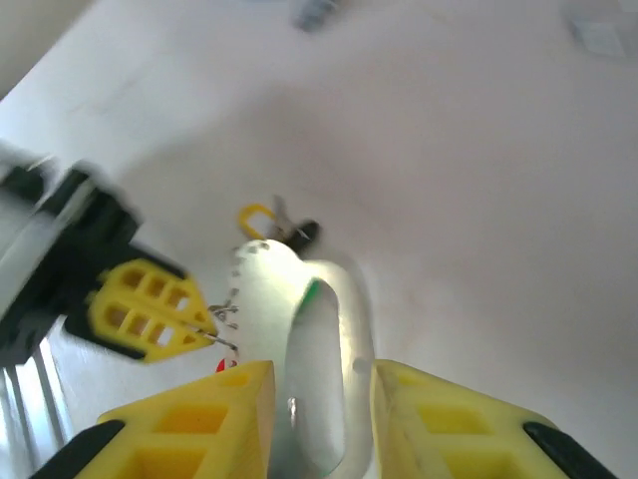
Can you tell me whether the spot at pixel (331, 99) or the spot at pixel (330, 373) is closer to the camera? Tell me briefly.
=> Closer: the spot at pixel (330, 373)
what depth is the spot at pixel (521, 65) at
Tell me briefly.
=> About 249 millimeters.
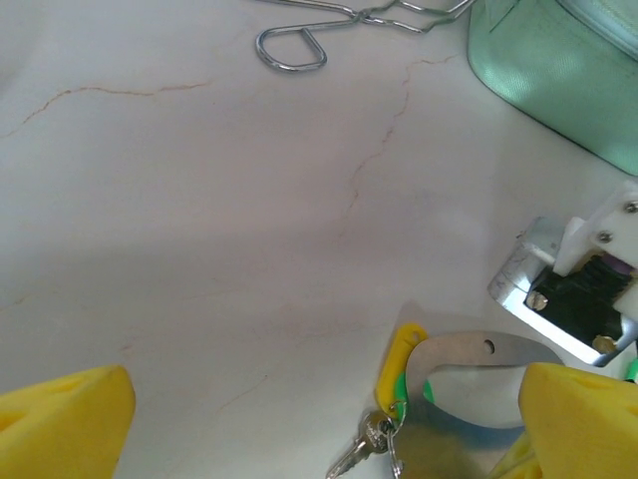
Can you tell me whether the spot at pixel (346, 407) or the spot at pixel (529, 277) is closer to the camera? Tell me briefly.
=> Closer: the spot at pixel (529, 277)
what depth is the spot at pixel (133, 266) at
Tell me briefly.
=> About 168 millimeters.
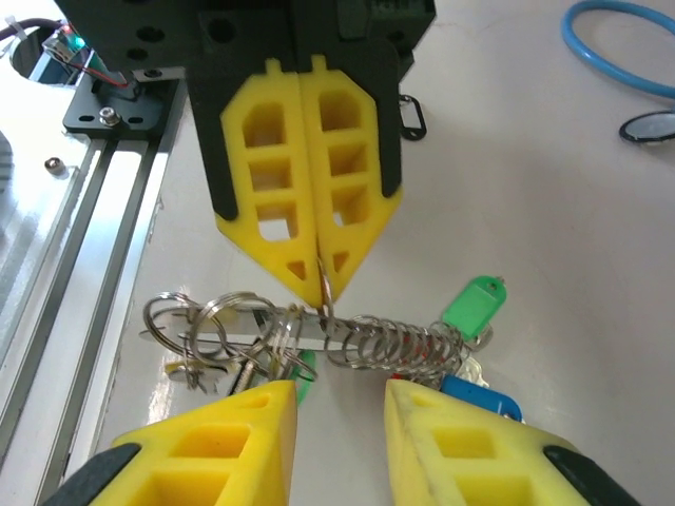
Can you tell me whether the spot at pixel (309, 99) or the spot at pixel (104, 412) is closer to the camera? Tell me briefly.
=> Closer: the spot at pixel (309, 99)
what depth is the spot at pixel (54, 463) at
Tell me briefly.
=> About 196 millimeters.
